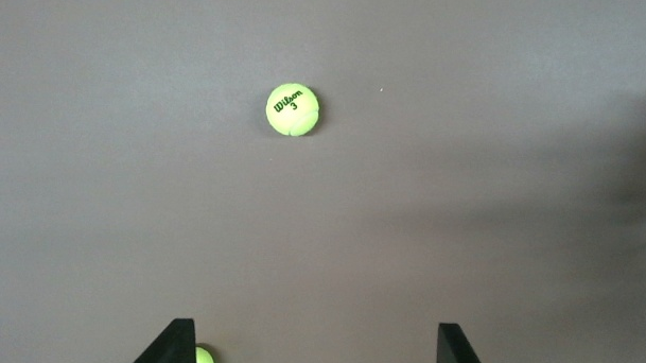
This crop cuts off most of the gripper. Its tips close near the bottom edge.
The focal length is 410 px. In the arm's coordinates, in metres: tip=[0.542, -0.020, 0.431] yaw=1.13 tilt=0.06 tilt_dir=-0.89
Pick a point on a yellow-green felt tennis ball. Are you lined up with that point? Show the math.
Yellow-green felt tennis ball: pixel (293, 103)
Where the gripper would land: (344, 190)
Offset right in the image ≈ -0.059 m
Offset up in the image ≈ 0.119 m
Image right, in the arm's axes = (cos(yaw), sin(yaw)) = (cos(1.13), sin(1.13)) = (0.427, 0.904)
Image up, in the arm's axes = (-sin(yaw), cos(yaw)) = (-0.904, 0.427)
Move = offset right · image right + offset up · image up = -0.059 · (0.427, 0.904) + 0.119 · (-0.904, 0.427) = (-0.133, -0.003) m
Goal = tip + move = (0.542, -0.020) + (-0.133, -0.003) = (0.409, -0.023) m
Distance to move = √((-0.133)² + (-0.003)²) = 0.133 m
Lined up (within 0.02 m)? 0.133 ≥ 0.02, so no
